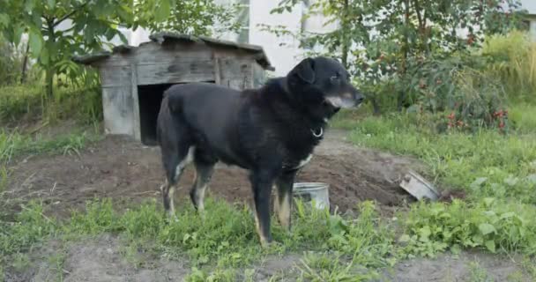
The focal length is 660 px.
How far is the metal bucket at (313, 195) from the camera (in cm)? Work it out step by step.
Edge pixels: (293, 195), (329, 195)
Actual span ≈ 30.1 cm
Apparent span = 329 - 293 = 36 px
Distance from the camera = focal length × actual span / apparent span = 660 × 30.1 / 36 = 551.8 cm
